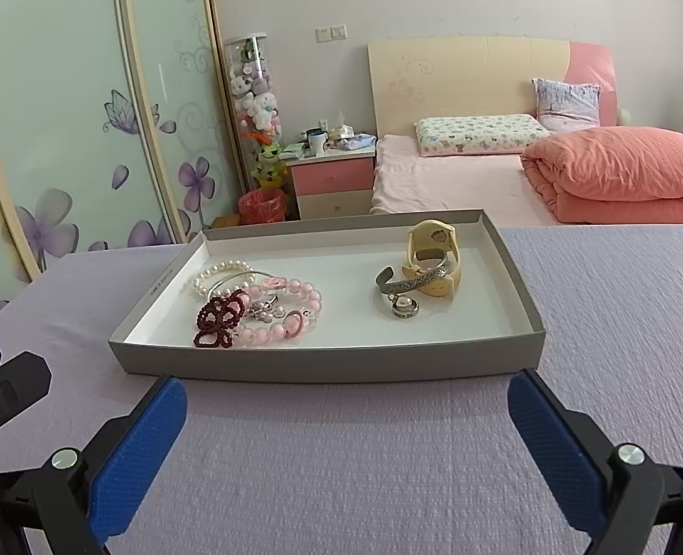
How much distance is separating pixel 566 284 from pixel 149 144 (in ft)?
5.383

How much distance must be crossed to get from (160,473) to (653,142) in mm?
1435

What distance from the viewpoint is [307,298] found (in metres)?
0.344

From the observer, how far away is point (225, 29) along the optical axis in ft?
6.264

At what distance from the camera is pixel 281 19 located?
73.08 inches

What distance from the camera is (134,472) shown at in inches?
2.93

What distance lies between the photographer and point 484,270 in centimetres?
34.9

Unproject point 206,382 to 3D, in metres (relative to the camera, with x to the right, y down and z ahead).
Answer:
(-0.103, 0.080, 0.275)

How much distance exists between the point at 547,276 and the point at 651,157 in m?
0.987

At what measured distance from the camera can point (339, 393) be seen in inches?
9.95

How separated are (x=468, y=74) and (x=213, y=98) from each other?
1.458 metres

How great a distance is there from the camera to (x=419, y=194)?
135.3 centimetres

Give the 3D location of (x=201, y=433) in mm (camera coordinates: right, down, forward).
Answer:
(-94, 105, 233)

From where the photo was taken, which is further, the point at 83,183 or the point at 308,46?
the point at 308,46

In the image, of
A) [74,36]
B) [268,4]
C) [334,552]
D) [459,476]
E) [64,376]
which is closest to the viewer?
[334,552]

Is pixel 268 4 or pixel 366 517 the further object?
pixel 268 4

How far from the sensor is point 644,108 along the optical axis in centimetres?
175.2

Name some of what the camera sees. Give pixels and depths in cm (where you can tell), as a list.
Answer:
- orange folded quilt [632, 176]: 87.2 cm
- bed [475, 183]: 138.3 cm
- silver ring [404, 306]
